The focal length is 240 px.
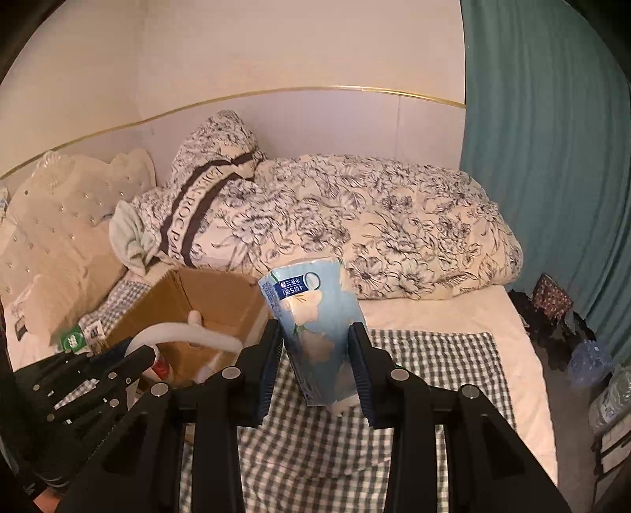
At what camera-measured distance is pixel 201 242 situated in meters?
0.578

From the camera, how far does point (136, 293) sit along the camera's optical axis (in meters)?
0.593

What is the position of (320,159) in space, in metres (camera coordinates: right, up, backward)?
(0.018, 0.353, -0.762)

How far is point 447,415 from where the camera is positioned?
60 millimetres

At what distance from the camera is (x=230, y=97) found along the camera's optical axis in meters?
1.060

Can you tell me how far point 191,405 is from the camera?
6.2cm

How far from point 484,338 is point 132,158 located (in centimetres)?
203.1

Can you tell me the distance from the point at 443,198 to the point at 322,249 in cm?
41.0

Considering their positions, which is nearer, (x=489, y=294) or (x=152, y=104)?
(x=489, y=294)

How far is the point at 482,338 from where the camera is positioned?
433 millimetres

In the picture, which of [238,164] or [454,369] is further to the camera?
[238,164]

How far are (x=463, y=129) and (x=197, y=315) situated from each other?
130.2cm

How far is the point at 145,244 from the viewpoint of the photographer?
26.87 inches

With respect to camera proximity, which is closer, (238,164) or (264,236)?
(264,236)

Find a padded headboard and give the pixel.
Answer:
(59, 221)

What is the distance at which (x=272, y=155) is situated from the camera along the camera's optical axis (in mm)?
1199

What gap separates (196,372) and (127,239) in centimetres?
56.2

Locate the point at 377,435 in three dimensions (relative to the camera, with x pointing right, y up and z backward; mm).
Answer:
(101, -275, -314)

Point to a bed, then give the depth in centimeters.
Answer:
(434, 316), 53.2 centimeters
